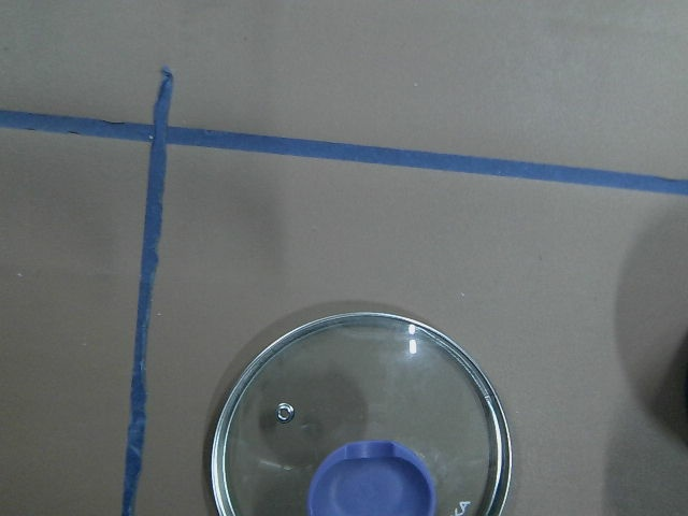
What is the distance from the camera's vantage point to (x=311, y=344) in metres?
0.29

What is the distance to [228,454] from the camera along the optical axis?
0.29 m

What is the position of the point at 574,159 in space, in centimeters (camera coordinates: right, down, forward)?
(13.9, -6.1, 30.3)

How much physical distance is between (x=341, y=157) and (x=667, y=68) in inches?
8.22

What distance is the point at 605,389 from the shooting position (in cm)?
30.6

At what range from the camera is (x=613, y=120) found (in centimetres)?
30.4

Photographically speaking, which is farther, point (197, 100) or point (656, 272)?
point (656, 272)

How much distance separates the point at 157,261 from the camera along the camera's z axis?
287mm

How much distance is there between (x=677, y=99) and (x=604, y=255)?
0.11 meters

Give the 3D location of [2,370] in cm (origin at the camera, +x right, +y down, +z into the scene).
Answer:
(-19.4, 6.2, 28.3)

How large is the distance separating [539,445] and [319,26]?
11.12 inches

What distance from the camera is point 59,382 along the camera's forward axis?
0.934 feet

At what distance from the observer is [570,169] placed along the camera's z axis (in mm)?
303

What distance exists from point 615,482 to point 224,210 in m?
0.29

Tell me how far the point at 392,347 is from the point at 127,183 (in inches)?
7.11

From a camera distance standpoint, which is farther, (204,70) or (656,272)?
(656,272)

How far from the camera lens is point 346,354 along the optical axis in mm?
295

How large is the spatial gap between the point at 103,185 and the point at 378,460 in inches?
8.37

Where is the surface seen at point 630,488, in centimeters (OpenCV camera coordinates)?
(17.7, 14.1, 30.8)

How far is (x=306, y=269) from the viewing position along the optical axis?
0.29 m
